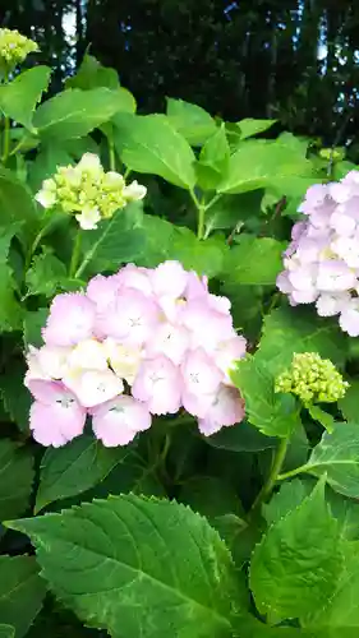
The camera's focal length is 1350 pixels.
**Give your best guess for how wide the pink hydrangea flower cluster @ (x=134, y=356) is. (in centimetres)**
Probably around 14 centimeters.

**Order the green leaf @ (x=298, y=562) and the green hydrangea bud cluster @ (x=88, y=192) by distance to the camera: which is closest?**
The green leaf, it seems.

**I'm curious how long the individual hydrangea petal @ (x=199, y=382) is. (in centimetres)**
Around 4 centimeters, longest side.

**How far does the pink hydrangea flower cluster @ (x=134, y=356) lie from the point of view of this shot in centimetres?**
The camera is 89 centimeters from the pink hydrangea flower cluster @ (x=134, y=356).

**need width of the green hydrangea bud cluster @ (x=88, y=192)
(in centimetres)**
I'd estimate 8 centimeters.

